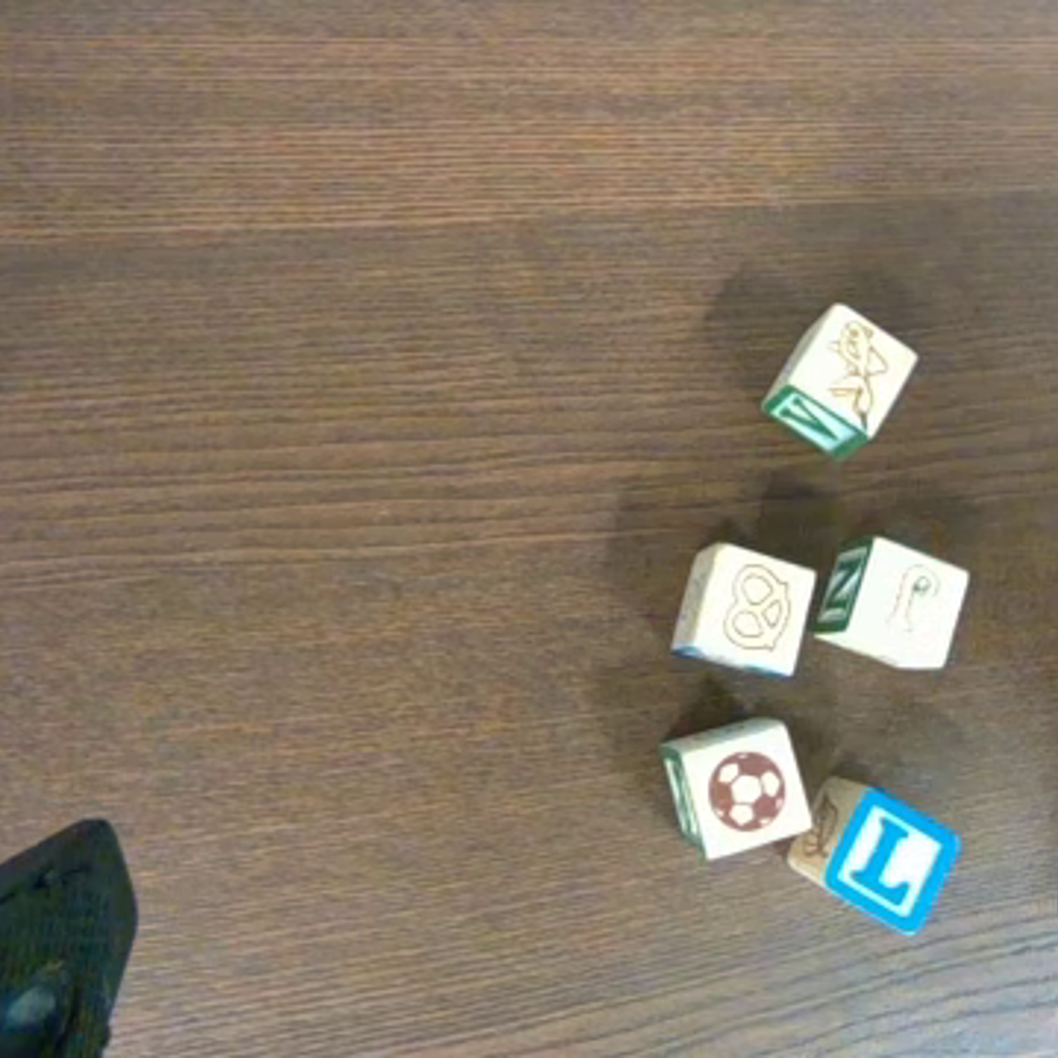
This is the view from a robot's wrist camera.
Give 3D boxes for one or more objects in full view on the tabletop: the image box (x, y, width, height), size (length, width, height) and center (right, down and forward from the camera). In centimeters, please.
- white wooden block: [788, 779, 173, 156], [3.8, 3.0, 3.2], [9.5, 9.1, 26.7] cm
- white wooden block: [673, 544, 144, 132], [3.3, 3.2, 3.2], [6.0, 2.5, 27.6] cm
- white wooden block: [764, 303, 153, 155], [3.3, 3.3, 3.2], [9.3, -4.4, 28.9] cm

